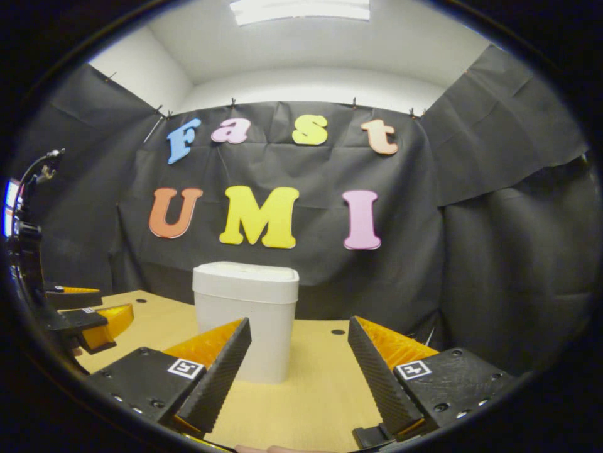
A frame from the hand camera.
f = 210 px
> How far into the scene is the spot at (153, 336), counting from the camera? I need it in inches.
about 16 inches
> From the camera, how far is the spot at (166, 202)? I need it in inches.
about 35 inches
> Could you figure out which of the spot at (355, 138) and the spot at (377, 244) is farther away?
the spot at (355, 138)
> Roughly how far is the spot at (301, 102) from the spot at (153, 336) in the actual scene? I need it in inches.
about 59 inches
